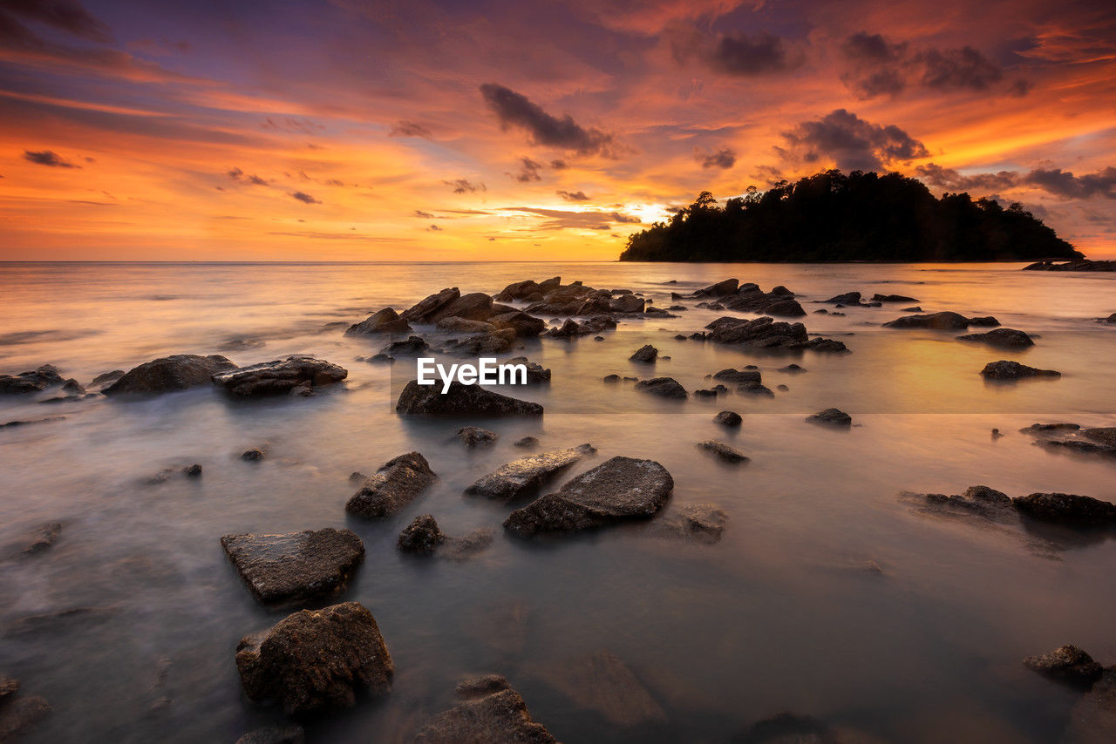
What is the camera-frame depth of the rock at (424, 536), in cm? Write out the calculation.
Edge pixels: (398, 537), (446, 537)
Actual size across the view ≈ 33.3 cm
Apparent size = 446 − 398 = 48 px
Focal length ≈ 510 px
Depth = focal length × actual size ÷ apparent size = 510 × 33.3 ÷ 48 = 353.8 cm
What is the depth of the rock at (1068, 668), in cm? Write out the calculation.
Edge pixels: (1030, 656), (1099, 679)
Actual size across the view ≈ 34.6 cm
Apparent size = √((1099 − 1030)² + (679 − 656)²) = 73 px
Depth = focal length × actual size ÷ apparent size = 510 × 34.6 ÷ 73 = 241.7 cm
